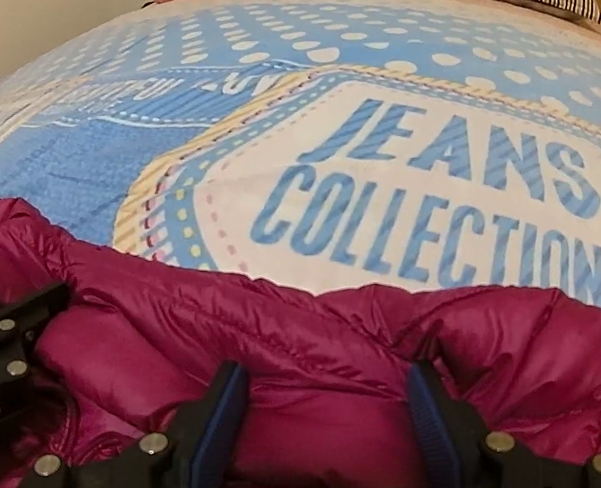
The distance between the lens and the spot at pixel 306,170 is 19.3 centimeters.
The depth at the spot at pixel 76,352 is 10.7 centimeters.
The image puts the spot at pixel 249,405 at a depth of 10.3 centimeters.
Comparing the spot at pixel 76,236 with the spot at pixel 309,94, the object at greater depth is the spot at pixel 309,94.
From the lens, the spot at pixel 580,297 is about 12.8 centimeters away.
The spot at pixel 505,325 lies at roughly 9.5 centimeters from the camera.
